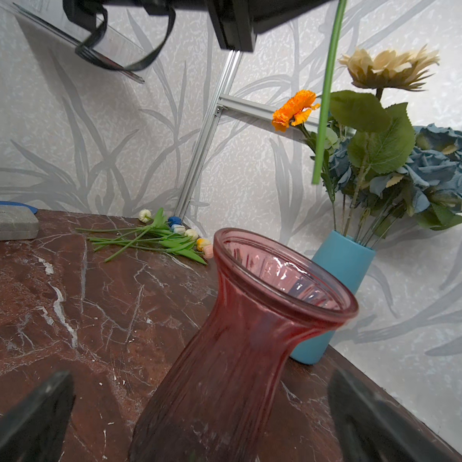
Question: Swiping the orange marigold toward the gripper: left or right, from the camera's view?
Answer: left

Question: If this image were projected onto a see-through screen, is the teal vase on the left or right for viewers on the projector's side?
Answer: right

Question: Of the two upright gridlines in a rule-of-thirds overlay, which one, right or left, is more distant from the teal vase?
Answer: left

